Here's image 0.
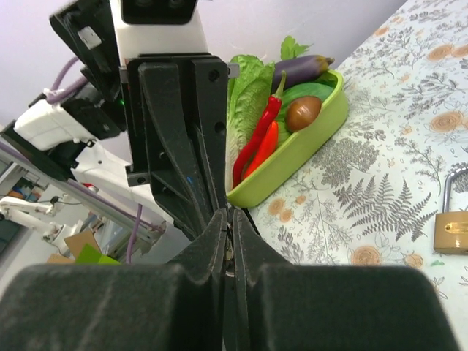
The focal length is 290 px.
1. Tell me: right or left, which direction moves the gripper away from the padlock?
Left
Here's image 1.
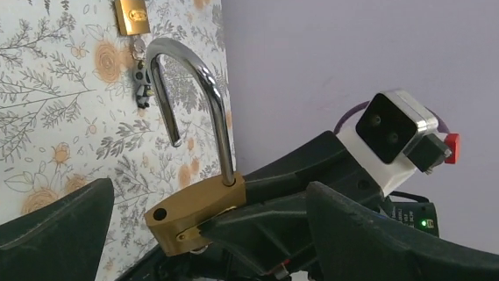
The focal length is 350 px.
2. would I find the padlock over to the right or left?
Left
